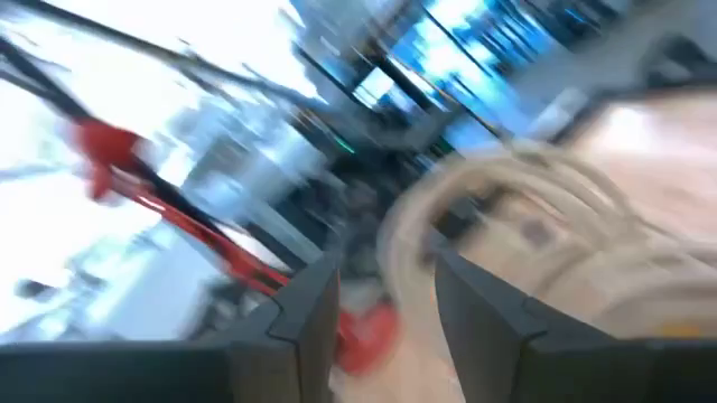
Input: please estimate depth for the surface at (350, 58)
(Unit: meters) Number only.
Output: 3.652
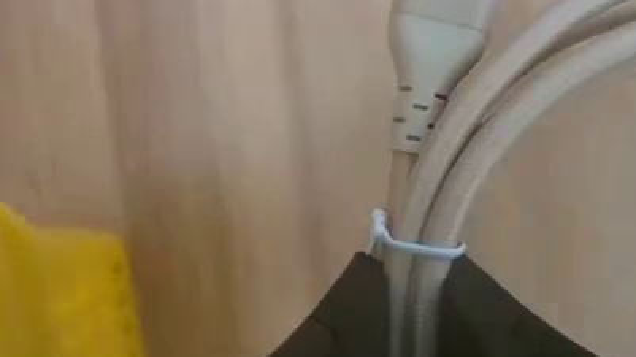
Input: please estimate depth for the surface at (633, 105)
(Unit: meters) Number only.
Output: 0.123
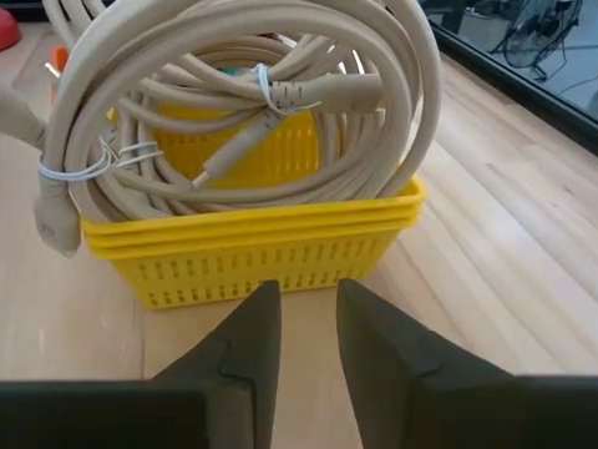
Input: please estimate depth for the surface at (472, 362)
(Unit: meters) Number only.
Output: 0.066
